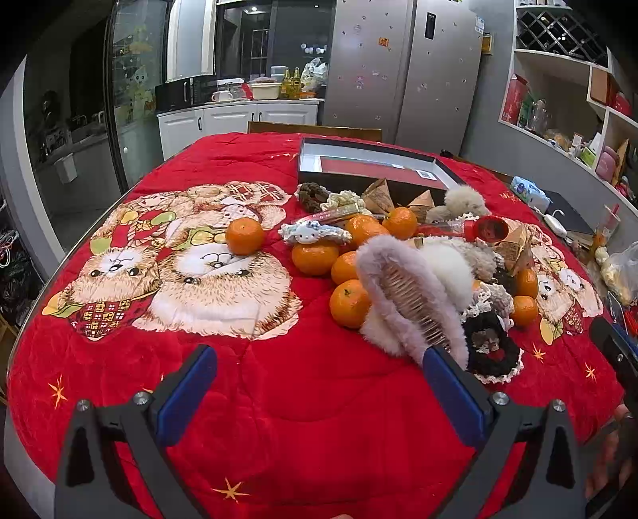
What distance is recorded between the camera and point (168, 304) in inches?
7.09

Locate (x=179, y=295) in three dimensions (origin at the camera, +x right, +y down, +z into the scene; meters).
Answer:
(-0.123, 0.018, 0.188)

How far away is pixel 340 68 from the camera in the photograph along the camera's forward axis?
0.964m

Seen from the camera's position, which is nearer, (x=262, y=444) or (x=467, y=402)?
(x=467, y=402)

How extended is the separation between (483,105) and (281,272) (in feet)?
5.355

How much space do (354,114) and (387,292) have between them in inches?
54.06

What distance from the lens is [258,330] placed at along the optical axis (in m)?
0.176

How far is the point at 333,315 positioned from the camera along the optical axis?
0.603 feet

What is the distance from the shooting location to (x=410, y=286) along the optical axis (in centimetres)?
14.5

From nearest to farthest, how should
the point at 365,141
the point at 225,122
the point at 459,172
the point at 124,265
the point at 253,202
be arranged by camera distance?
the point at 124,265 < the point at 253,202 < the point at 459,172 < the point at 365,141 < the point at 225,122

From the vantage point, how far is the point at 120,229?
0.815 feet

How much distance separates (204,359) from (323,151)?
0.479m

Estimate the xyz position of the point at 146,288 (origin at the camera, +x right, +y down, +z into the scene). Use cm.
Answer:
(-16.4, 1.3, 18.8)

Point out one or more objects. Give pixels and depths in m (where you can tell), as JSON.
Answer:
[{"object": "Hello Kitty clip", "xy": [312, 233], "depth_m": 0.207}, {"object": "fluffy pink hair clip", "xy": [398, 295], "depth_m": 0.152}, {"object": "red bear-print blanket", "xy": [280, 399], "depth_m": 0.140}, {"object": "black lace-edged scrunchie", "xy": [493, 351]}]

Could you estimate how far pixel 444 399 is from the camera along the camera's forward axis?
0.083 meters

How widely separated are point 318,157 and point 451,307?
408 millimetres

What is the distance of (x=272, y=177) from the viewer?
1.237 feet

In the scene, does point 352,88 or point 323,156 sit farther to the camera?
point 352,88
